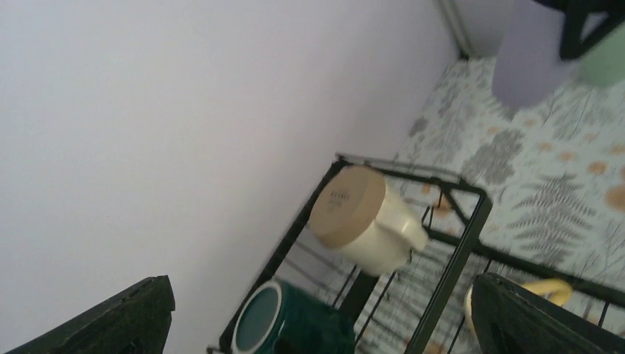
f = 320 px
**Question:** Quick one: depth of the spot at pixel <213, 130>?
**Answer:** Depth: 465 millimetres.

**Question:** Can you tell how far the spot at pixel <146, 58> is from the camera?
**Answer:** The camera is 401 millimetres from the spot at pixel <146, 58>.

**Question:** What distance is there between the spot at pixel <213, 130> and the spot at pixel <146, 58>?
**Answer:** 124 millimetres

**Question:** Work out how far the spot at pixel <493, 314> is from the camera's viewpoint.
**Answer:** Close to 82 millimetres.

